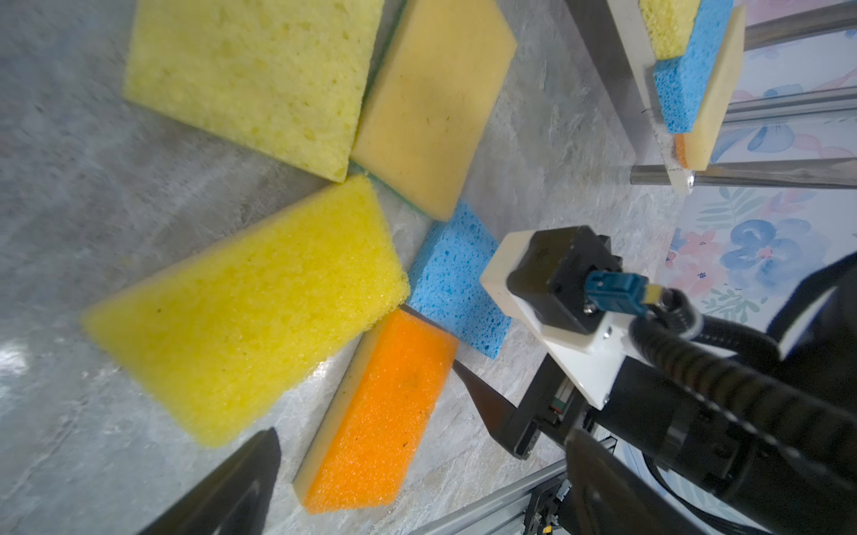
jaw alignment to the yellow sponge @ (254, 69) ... Left: 6 cm, then up: 10 cm.
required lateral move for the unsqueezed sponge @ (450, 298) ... Right.
